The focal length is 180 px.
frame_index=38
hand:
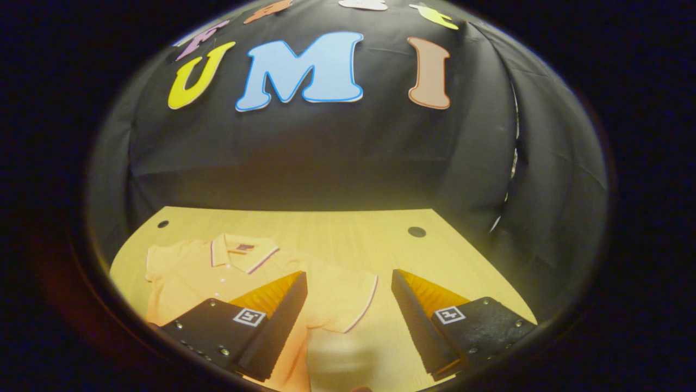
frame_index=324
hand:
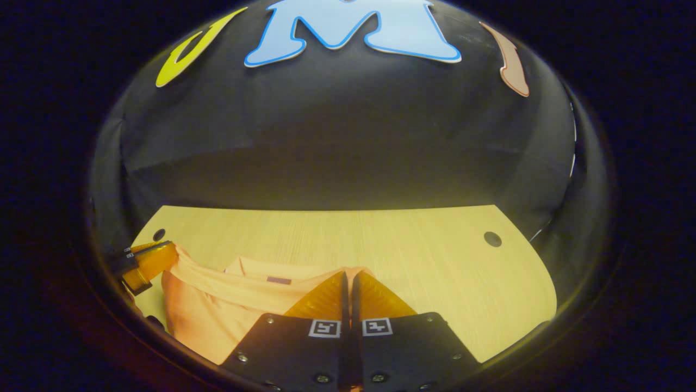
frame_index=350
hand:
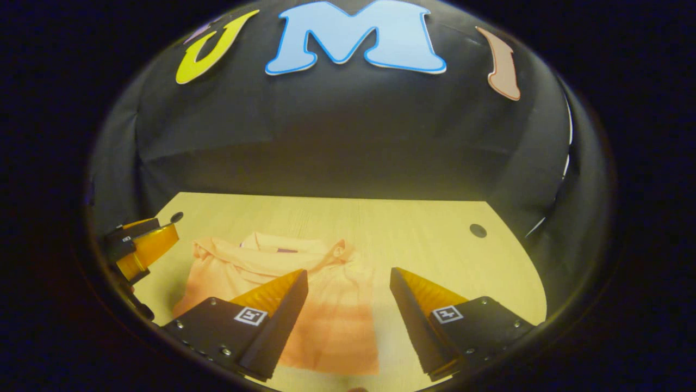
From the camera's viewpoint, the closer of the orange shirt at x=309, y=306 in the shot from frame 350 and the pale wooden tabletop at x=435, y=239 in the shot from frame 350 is the orange shirt.
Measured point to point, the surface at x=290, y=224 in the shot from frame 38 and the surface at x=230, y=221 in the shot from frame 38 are 19 centimeters apart.
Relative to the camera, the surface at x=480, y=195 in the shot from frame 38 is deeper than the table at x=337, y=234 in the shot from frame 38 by 7 centimeters.
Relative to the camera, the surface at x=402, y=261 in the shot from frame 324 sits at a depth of 26 centimeters.
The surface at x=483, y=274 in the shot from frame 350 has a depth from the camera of 23 centimeters.
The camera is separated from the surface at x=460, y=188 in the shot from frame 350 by 42 centimeters.
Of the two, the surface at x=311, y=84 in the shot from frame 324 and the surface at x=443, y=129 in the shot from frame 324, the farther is the surface at x=443, y=129 in the shot from frame 324.
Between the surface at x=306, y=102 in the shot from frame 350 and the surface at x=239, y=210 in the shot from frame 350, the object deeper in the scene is the surface at x=239, y=210 in the shot from frame 350.
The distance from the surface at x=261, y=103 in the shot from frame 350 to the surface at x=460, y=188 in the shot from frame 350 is 55 centimeters.
